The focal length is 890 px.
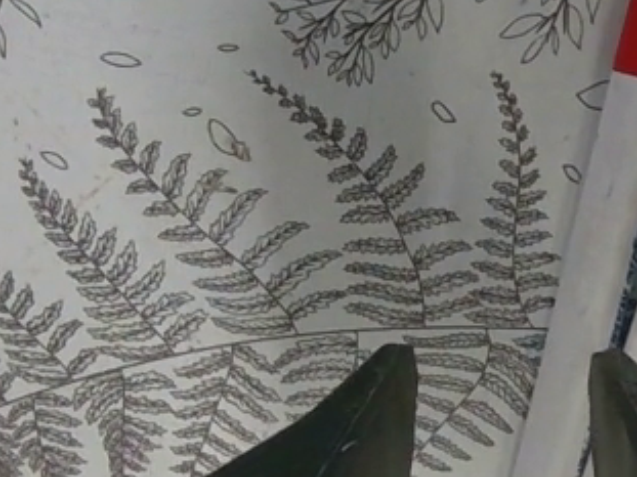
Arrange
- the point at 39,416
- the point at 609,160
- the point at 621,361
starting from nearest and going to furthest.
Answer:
the point at 621,361
the point at 609,160
the point at 39,416

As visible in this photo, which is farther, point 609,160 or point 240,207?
point 240,207

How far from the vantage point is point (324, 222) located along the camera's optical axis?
0.168 m

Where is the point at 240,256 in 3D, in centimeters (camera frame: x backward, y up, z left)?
(-17.3, -0.4, 1.4)

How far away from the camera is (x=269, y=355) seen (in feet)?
0.582

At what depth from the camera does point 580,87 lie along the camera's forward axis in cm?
15.3

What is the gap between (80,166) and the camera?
17.5cm

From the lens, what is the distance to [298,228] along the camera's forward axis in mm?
170

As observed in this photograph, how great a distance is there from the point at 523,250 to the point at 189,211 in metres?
0.062

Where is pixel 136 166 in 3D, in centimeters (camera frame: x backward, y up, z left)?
(-17.3, 1.3, 3.2)

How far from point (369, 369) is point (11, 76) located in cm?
8.9

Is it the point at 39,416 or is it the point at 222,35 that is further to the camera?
the point at 39,416

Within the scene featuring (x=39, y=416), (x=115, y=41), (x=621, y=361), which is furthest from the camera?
(x=39, y=416)

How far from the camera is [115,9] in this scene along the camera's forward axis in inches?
6.55

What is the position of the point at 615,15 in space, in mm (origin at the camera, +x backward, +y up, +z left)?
(-149, 39, -52)

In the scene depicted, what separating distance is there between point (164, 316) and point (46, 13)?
0.058m

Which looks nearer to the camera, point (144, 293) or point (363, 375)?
point (363, 375)

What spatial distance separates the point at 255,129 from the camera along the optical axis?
0.547 ft

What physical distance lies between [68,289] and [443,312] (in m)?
0.072

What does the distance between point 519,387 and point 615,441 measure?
0.063m

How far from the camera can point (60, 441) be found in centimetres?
19.1

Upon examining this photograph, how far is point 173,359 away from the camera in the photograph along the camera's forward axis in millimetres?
181

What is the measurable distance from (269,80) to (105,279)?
0.165 feet
